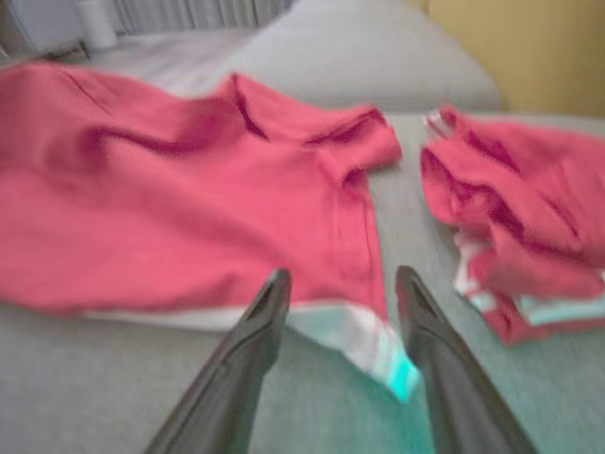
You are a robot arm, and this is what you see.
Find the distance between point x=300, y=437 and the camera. Approximately 10.3 centimeters
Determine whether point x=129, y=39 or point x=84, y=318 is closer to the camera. Point x=84, y=318
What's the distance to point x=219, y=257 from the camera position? Approximately 15.3 centimeters
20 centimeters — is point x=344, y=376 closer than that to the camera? Yes
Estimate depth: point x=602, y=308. Approximately 10.8 centimeters
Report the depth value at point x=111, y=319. Approximately 14.7 centimeters
